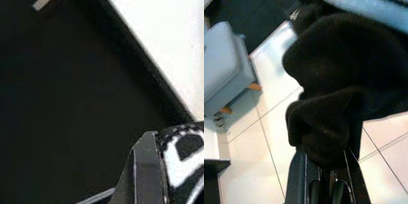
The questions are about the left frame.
How far does pixel column 138, row 144 lie from the point of view of this shot? Tell me briefly.

9 cm from the camera.

How far is pixel column 163, row 139 located from pixel column 129, row 29? Tell me briefly.

Looks like 110 cm.

Where along the depth axis is pixel column 170, row 187, counting from the camera? Answer in a sentence.

I'd say 8 cm.

Figure out whether pixel column 129, row 17 or pixel column 140, row 194 is nearer the camera. Answer in a sentence.

It looks like pixel column 140, row 194 is nearer.

How far away from the viewer does pixel column 98, row 7 sit? Answer in a sentence.

It's roughly 116 cm from the lens.

